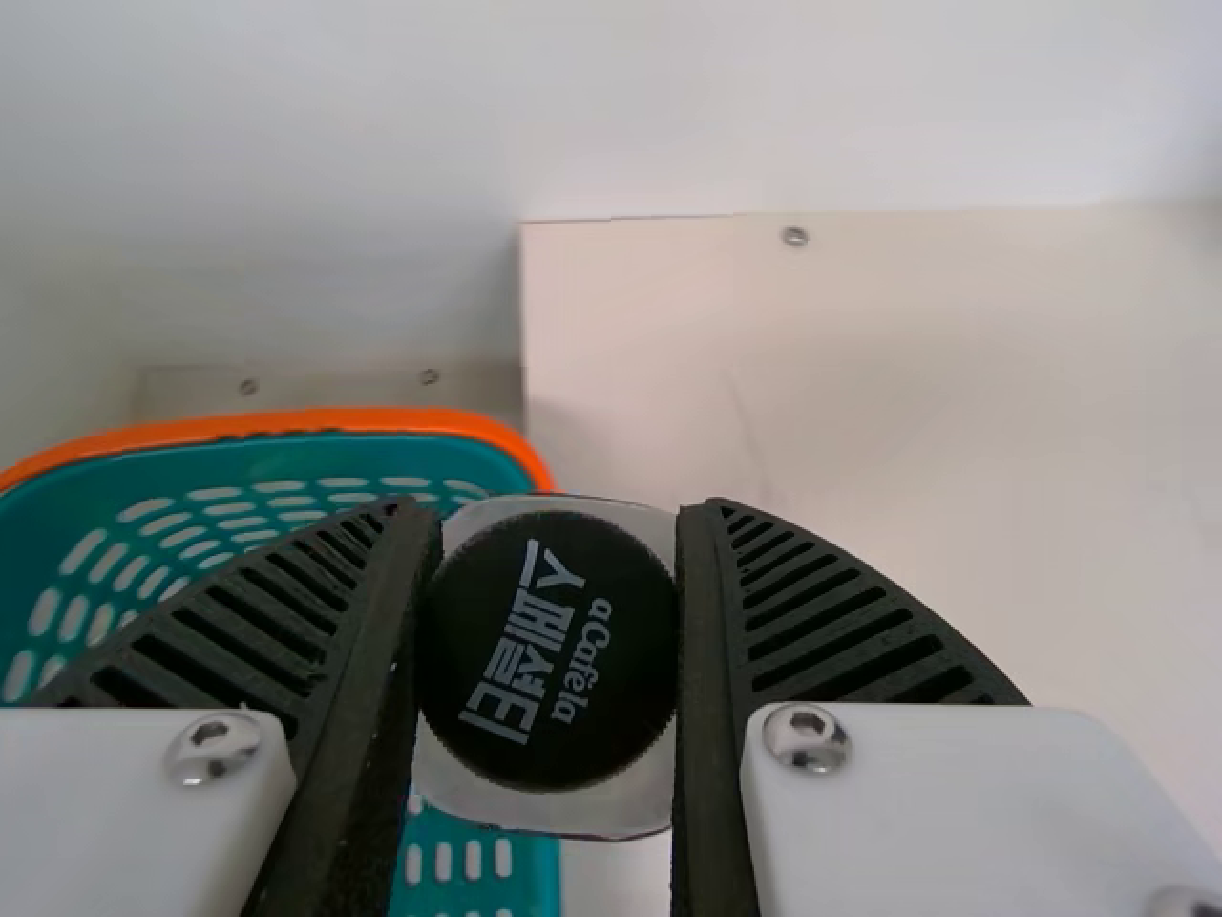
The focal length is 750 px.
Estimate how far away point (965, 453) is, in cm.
40.8
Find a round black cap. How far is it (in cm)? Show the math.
Position in the image: (548, 616)
Edge pixels: (547, 512), (547, 789)
Size in the image = 789 - 512 = 277 px
Actual size: about 3.7 cm
Depth = focal length * actual size / size in the image = 750 * 3.7 / 277 = 10.0 cm
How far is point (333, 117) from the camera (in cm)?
38.1
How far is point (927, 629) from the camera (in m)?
0.088
